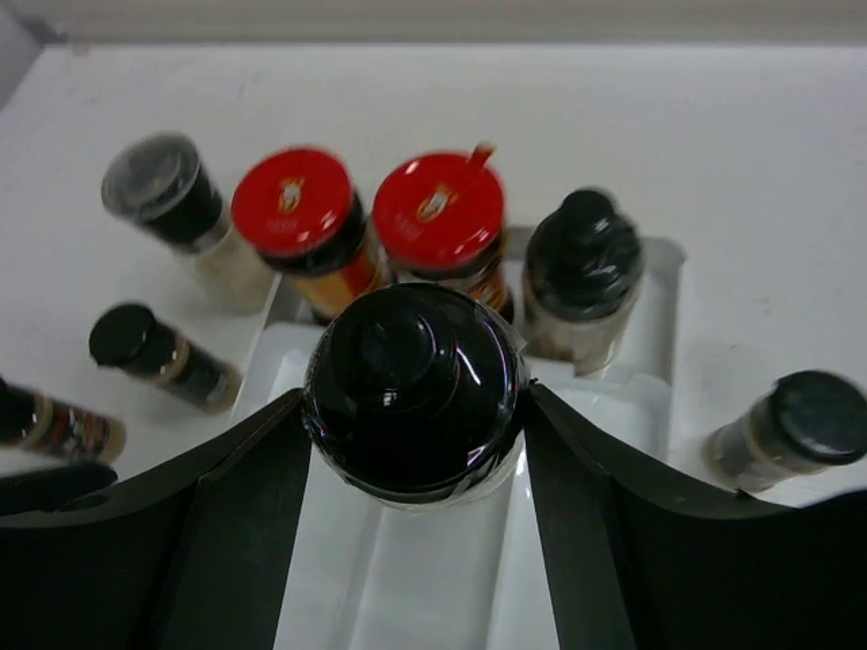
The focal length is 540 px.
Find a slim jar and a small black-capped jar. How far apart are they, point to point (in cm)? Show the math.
Slim jar: at (805, 429), depth ≈ 22.0 cm
Small black-capped jar: at (130, 341), depth ≈ 29.5 cm
Offset in the image plane ≈ 32.6 cm
Depth offset = 29.5 - 22.0 = 7.5 cm
Straight-line distance = √(offset in the image plane² + depth offset²) = √(32.6² + 7.5²) = 33.5 cm
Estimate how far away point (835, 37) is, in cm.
44.2
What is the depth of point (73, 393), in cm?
41.2
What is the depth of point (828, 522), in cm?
3.8
